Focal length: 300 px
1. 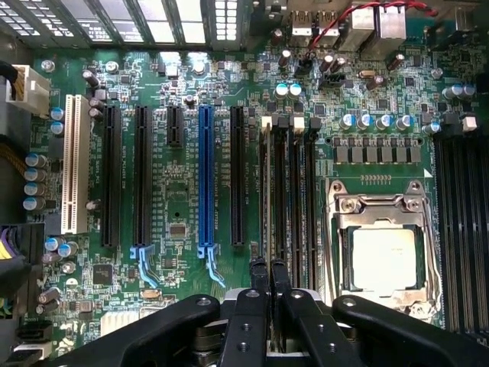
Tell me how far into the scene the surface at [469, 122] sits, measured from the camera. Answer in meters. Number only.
0.194
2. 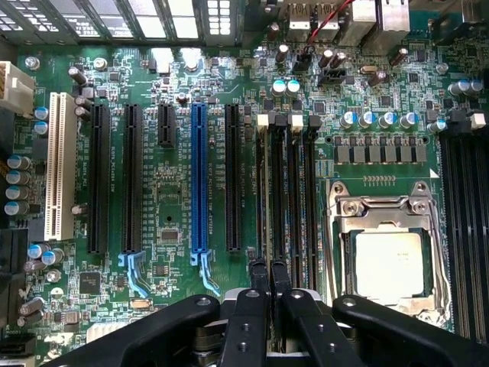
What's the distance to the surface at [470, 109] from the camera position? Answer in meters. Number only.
0.204
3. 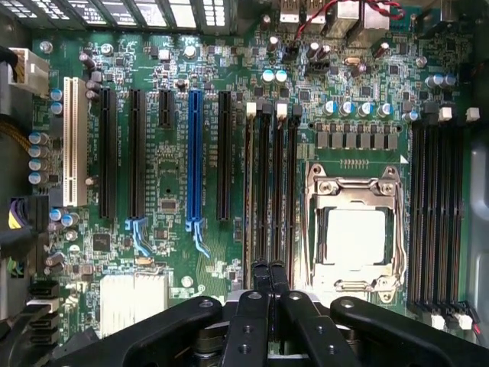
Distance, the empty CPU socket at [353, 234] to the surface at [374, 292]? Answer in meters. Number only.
0.049
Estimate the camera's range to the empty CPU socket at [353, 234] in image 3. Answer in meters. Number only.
0.215
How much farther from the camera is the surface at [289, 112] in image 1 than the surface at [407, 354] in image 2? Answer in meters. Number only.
0.125
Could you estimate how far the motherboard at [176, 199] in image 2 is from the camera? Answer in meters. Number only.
0.188
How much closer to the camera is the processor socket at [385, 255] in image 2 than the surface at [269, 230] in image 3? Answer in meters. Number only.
0.034
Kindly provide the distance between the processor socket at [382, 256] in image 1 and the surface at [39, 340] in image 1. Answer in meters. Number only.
0.221
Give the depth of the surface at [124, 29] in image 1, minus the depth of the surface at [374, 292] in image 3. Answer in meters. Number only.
-0.037
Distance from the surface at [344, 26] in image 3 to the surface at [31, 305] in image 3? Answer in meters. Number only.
0.287
